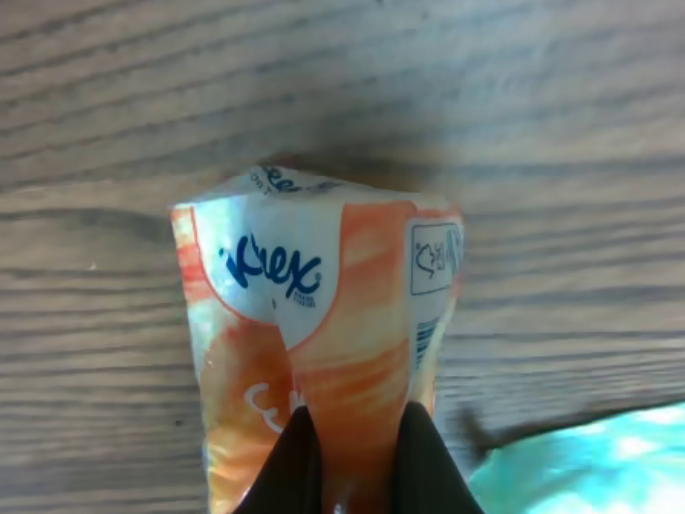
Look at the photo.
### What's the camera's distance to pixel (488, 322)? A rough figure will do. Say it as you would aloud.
one hundred twenty millimetres

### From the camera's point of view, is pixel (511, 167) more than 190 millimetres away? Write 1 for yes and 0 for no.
0

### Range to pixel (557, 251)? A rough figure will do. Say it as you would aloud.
one hundred sixteen millimetres

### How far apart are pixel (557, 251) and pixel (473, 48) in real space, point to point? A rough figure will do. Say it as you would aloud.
fifty millimetres

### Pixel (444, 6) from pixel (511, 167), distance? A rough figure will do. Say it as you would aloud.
thirty-eight millimetres

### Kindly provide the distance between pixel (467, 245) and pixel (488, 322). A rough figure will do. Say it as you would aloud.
twenty millimetres

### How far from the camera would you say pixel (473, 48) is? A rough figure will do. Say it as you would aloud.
one hundred seven millimetres

